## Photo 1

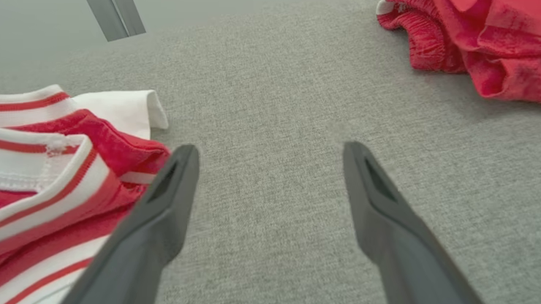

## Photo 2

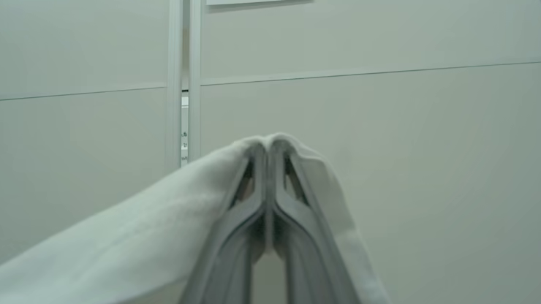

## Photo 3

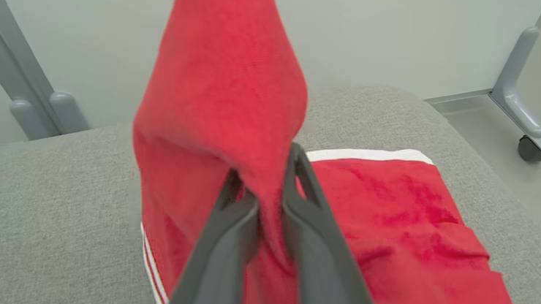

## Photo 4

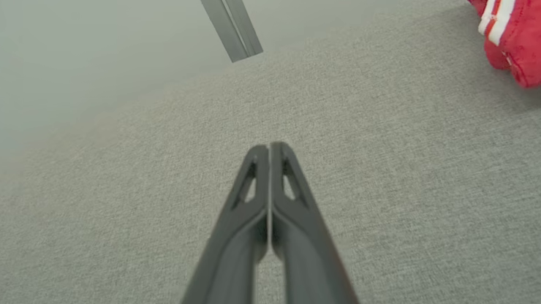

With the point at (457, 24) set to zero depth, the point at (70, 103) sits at 52.8 centimetres.
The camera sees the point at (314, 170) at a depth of 25.5 centimetres.
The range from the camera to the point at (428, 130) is 24.6 centimetres.
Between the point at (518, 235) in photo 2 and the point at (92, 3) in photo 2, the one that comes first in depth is the point at (518, 235) in photo 2.
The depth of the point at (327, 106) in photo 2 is 91.6 centimetres.
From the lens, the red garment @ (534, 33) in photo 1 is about 17.0 centimetres away.
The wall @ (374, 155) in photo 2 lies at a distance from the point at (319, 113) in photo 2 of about 16.7 centimetres.
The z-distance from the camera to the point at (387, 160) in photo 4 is 24.0 centimetres.
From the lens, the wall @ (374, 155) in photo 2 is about 88.2 centimetres away.
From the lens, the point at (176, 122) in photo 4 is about 38.3 centimetres away.
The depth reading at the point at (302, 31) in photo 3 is 64.0 centimetres.
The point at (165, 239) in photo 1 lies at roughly 8.1 centimetres from the camera.
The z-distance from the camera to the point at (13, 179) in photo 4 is 44.2 centimetres.
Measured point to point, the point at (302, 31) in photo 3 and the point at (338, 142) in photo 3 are 34.5 centimetres apart.
